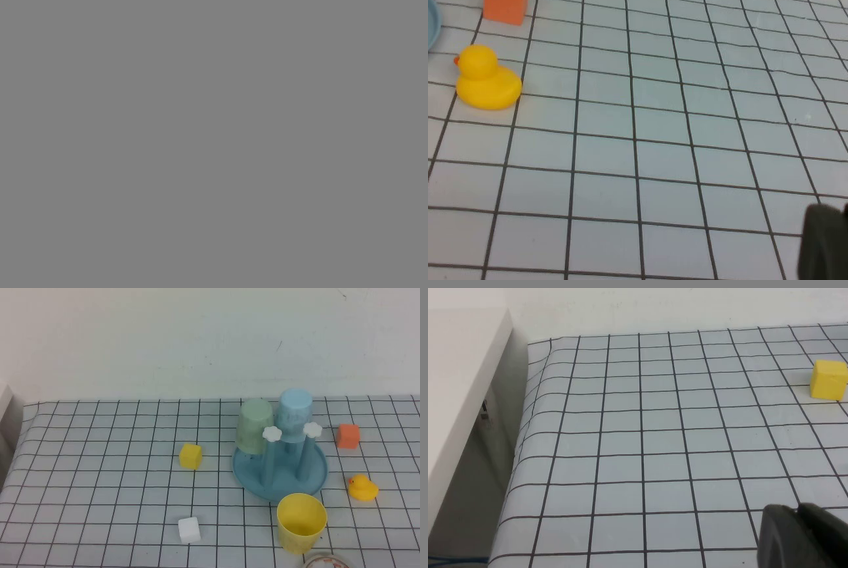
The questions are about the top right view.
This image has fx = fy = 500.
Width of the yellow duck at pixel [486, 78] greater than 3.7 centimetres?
Yes
